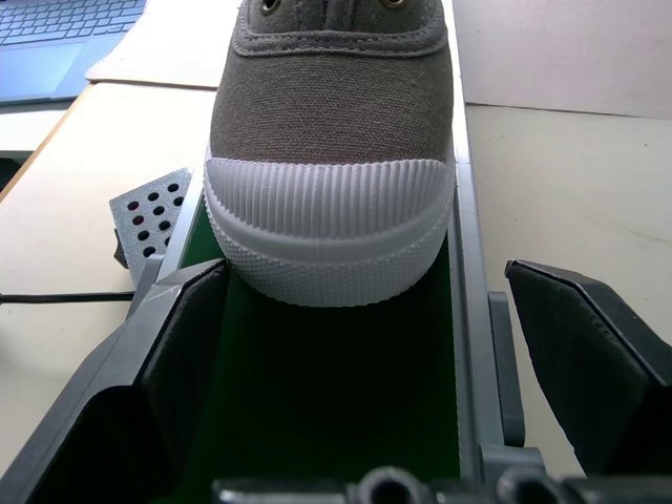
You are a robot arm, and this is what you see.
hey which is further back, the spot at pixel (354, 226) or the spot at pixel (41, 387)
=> the spot at pixel (41, 387)
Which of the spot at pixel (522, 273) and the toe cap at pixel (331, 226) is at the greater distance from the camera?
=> the spot at pixel (522, 273)
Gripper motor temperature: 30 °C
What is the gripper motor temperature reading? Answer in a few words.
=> 30 °C
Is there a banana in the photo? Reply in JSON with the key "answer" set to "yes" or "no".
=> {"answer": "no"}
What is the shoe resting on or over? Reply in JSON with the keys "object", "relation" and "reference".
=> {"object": "shoe", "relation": "on", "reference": "green surface with grey edges"}
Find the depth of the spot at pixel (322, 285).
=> about 88 mm
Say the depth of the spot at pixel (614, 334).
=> about 66 mm
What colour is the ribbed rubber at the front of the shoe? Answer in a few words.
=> White
